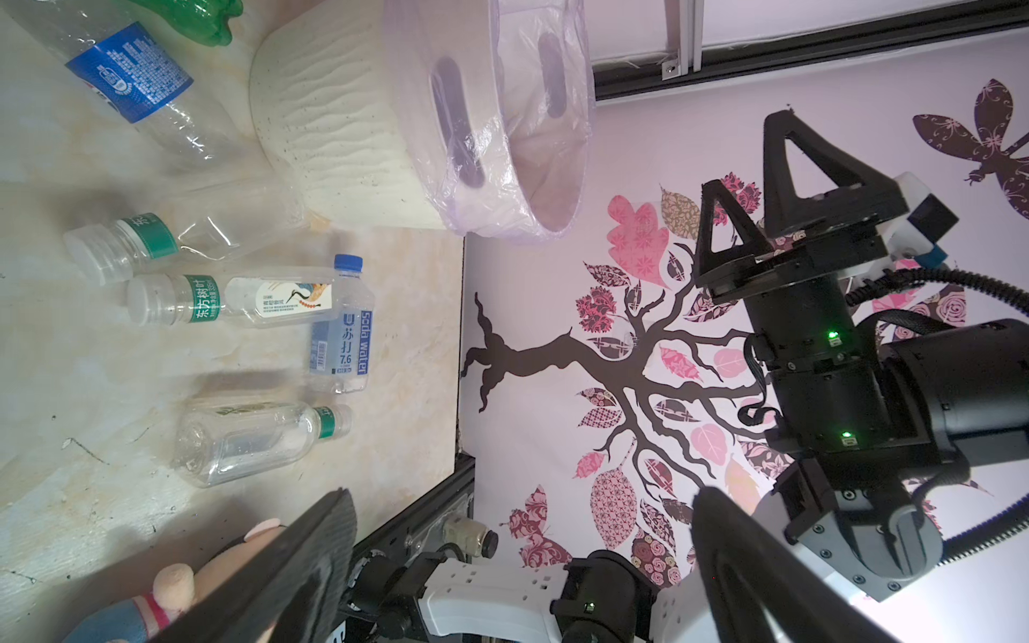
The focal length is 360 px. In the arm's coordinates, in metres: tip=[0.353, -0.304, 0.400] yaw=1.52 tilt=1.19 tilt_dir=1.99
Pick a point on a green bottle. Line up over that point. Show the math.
Green bottle: at (209, 23)
Where the gripper would land: (5, 376)
Gap right in the picture ≈ 0.096 m
Gap up in the picture ≈ 0.270 m
Picture right, in the arm's axes = (cos(yaw), sin(yaw)) = (cos(1.52), sin(1.52)) = (0.051, 0.999)
Picture up, in the arm's axes = (-sin(yaw), cos(yaw)) = (-0.999, 0.051)
Move = gap right × picture right + gap up × picture up = 0.096 × (0.051, 0.999) + 0.270 × (-0.999, 0.051) = (-0.265, 0.110) m
Goal = tip + move = (0.353, -0.304) + (-0.265, 0.110) = (0.088, -0.194) m
Length of the move = √((-0.265)² + 0.110²) = 0.287 m
Lined up before moving (within 0.02 m)? 0.287 ≥ 0.02, so no
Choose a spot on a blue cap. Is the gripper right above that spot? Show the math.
Blue cap: at (348, 262)
Where the gripper would land: (5, 376)
Gap right in the picture ≈ 0.246 m
Gap up in the picture ≈ 0.092 m
Picture right, in the arm's axes = (cos(yaw), sin(yaw)) = (cos(1.52), sin(1.52)) = (0.051, 0.999)
Picture up, in the arm's axes = (-sin(yaw), cos(yaw)) = (-0.999, 0.051)
Move = gap right × picture right + gap up × picture up = 0.246 × (0.051, 0.999) + 0.092 × (-0.999, 0.051) = (-0.079, 0.250) m
Goal = tip + move = (0.353, -0.304) + (-0.079, 0.250) = (0.274, -0.054) m
Length of the move = √((-0.079)² + 0.250²) = 0.262 m
Lined up (within 0.02 m)? 0.262 ≥ 0.02, so no
